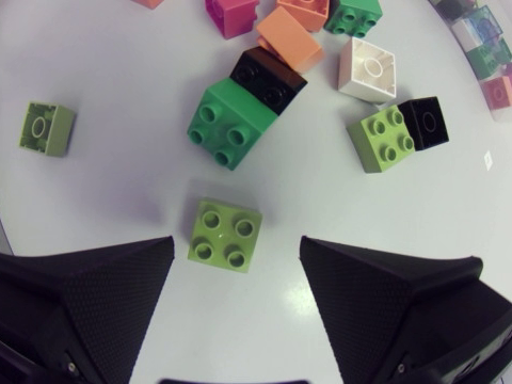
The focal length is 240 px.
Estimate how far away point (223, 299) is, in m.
0.134
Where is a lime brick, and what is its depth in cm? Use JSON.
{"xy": [226, 235], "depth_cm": 11.6}
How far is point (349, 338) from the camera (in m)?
0.061
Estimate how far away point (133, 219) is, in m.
0.133
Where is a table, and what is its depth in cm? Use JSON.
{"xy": [101, 203], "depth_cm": 13.2}
